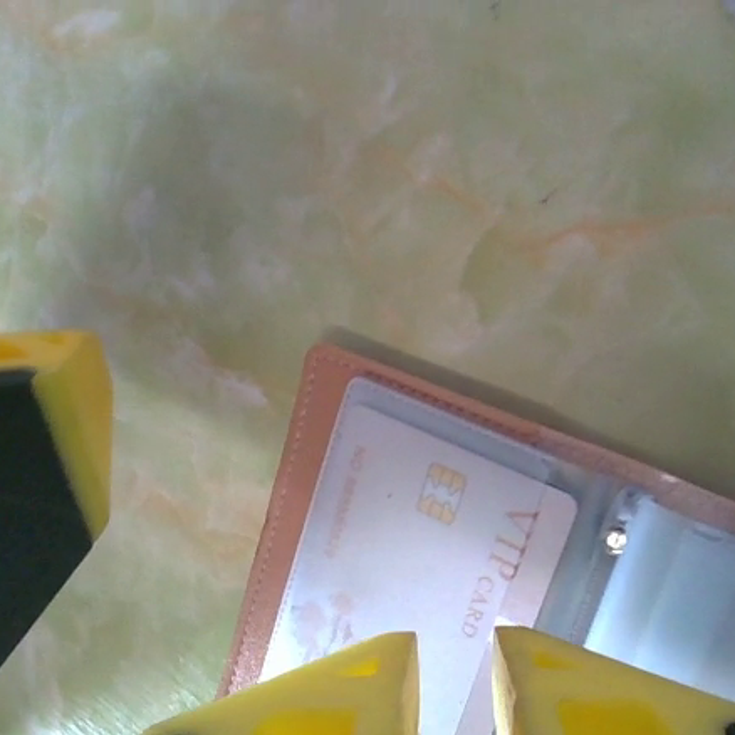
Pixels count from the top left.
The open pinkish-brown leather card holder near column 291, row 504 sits 85 mm from the gripper's fingertips.
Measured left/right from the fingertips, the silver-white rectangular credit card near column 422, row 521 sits 6 mm to the left.
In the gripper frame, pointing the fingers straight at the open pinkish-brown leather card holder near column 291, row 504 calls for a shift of 40 mm to the left and 21 mm down.
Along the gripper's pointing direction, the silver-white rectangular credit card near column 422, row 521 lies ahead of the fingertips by 54 mm.
